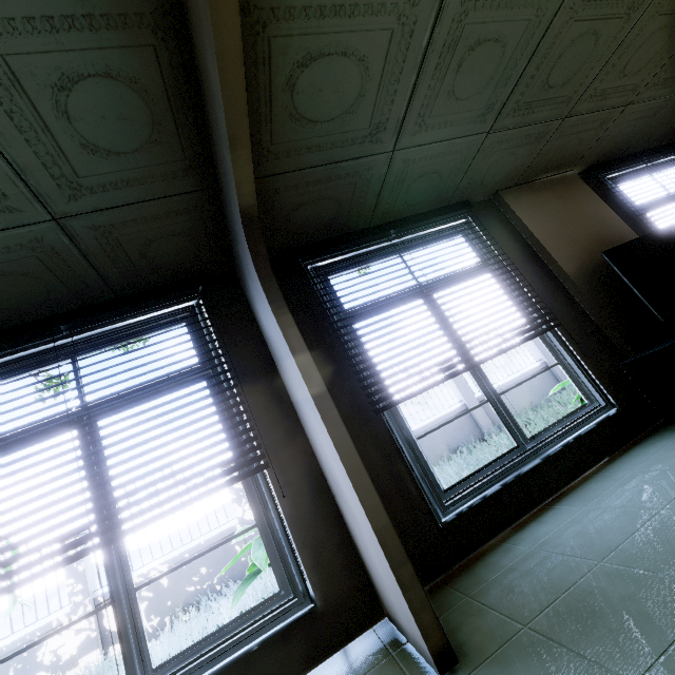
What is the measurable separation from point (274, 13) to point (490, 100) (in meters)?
1.88

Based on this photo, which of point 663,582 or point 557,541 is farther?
point 557,541

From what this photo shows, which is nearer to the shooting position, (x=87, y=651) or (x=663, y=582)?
(x=663, y=582)

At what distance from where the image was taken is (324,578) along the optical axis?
84.7 inches

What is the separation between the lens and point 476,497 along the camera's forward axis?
98.3 inches

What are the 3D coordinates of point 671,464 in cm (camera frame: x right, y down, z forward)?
(214, 81, 216)

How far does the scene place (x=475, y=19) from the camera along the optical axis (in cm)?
202

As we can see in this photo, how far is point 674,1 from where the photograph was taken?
2.62m

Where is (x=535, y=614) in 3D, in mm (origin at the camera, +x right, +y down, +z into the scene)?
(867, 1214, 1479)

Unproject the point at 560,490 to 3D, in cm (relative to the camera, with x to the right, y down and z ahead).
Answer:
(173, 119, 262)

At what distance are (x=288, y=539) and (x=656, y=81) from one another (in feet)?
18.0

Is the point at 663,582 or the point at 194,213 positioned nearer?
the point at 663,582

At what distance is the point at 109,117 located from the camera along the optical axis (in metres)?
1.62

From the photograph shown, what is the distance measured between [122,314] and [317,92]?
2128 millimetres

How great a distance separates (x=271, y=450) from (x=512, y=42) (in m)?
3.26

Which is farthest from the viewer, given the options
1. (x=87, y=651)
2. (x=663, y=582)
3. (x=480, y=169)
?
(x=87, y=651)

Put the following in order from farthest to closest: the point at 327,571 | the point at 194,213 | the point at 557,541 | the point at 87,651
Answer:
the point at 87,651 → the point at 194,213 → the point at 327,571 → the point at 557,541

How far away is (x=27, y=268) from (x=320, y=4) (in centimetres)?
223

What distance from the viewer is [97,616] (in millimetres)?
6578

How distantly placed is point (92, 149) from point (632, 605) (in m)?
3.08

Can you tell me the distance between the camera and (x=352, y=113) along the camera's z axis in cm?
219

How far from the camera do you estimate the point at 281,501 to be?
230 centimetres

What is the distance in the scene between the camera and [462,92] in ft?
8.04
